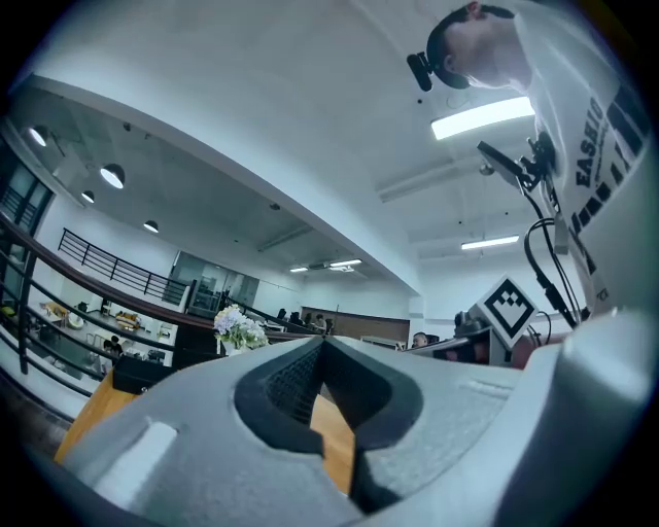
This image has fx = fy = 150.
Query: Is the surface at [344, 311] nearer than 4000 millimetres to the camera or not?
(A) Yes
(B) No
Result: (B)
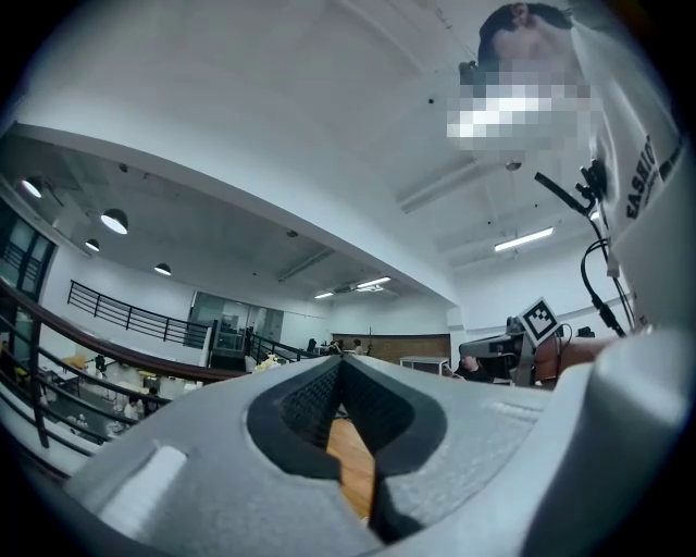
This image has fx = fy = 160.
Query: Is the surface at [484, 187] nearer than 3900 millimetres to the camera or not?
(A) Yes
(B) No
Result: (A)
